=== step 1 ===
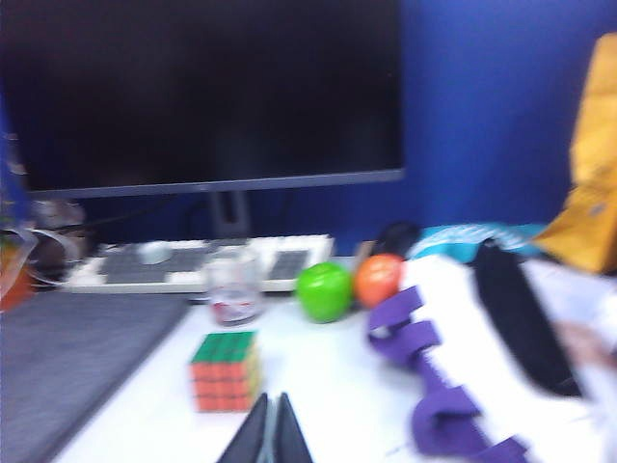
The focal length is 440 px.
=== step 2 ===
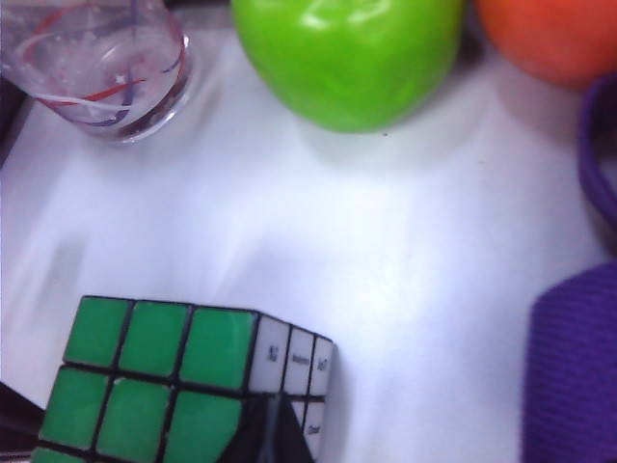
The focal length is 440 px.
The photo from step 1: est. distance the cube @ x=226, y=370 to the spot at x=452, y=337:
22.5cm
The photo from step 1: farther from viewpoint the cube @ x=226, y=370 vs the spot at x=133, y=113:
the spot at x=133, y=113
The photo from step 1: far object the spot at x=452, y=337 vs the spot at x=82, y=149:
the spot at x=82, y=149
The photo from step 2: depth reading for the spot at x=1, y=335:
20.6cm
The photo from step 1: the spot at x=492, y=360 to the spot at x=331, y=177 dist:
34.1cm
